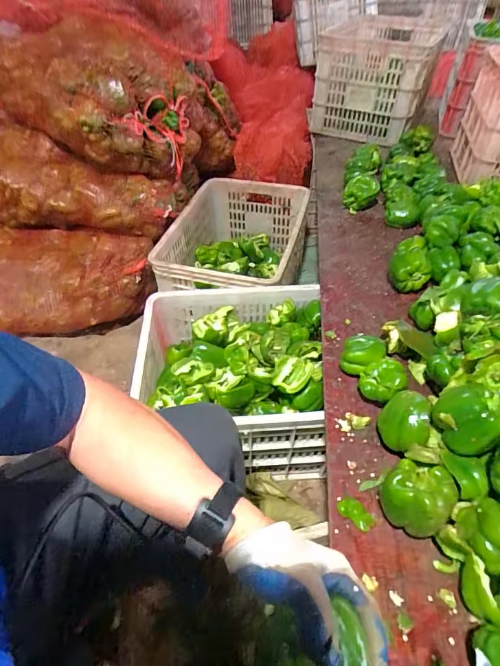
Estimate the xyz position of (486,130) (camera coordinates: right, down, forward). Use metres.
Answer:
(0.588, -0.505, 0.952)

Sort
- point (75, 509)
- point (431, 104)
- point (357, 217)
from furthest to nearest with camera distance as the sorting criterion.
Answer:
point (431, 104)
point (357, 217)
point (75, 509)

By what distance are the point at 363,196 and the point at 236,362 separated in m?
0.54

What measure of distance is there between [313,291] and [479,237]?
0.35 m

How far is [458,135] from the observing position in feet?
3.84

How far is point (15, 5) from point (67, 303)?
2.772 feet

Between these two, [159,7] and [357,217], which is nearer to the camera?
[357,217]

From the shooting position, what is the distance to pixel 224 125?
1307 mm

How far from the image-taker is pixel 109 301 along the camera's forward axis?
3.702ft

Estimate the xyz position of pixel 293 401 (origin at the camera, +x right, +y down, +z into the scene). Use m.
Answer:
(0.085, 0.133, 0.747)

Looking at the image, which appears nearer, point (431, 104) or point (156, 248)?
point (156, 248)

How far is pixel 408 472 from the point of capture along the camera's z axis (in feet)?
1.55

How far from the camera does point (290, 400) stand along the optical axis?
30.04 inches

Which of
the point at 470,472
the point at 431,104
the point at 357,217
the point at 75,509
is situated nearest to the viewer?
the point at 75,509

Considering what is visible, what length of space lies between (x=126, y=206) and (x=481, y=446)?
39.23 inches

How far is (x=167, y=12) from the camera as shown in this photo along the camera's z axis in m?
1.14

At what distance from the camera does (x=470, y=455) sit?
47.5 cm

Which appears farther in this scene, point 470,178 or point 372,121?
point 372,121

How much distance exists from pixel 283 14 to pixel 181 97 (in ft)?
4.59

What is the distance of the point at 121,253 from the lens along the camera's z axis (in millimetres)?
1100

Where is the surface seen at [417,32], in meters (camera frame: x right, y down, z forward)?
(0.589, -1.053, 1.342)

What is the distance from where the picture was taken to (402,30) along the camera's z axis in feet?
4.44

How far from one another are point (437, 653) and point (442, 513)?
0.14m
